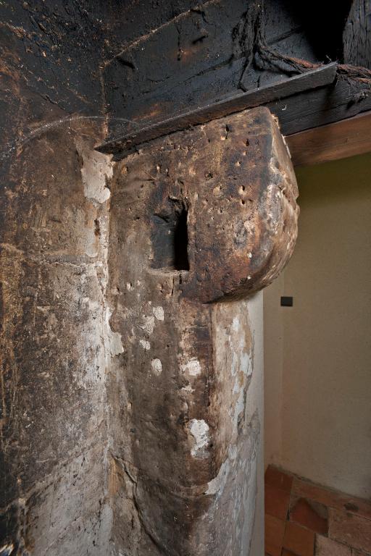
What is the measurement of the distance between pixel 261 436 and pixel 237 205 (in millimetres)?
1196

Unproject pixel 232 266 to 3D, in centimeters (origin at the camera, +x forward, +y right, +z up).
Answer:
(75, 13, 3)

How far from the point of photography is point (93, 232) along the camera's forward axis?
0.96 metres

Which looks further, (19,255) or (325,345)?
(325,345)

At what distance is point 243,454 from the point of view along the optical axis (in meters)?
1.06

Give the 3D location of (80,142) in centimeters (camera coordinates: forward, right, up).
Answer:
(91, -36, 46)

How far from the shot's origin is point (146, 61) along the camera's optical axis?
3.06ft

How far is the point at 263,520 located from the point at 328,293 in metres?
1.67

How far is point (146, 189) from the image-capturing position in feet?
3.03

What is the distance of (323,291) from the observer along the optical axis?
91.6 inches

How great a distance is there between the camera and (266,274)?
801mm

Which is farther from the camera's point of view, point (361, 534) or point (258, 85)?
point (361, 534)

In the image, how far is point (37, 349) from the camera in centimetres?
78

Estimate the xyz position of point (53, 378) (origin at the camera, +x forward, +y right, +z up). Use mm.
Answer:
(823, -408, -312)

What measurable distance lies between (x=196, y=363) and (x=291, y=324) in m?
1.93

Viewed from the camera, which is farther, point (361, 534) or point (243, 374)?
point (361, 534)

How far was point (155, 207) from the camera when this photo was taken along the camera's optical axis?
2.96 ft

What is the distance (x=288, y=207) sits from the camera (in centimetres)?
79

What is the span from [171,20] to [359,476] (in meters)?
3.27

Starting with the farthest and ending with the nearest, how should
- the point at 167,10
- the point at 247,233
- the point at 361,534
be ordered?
the point at 361,534, the point at 167,10, the point at 247,233

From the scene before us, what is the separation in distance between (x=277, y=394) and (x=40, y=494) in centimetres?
225

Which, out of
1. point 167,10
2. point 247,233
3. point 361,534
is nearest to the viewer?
point 247,233

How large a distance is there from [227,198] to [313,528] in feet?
8.44
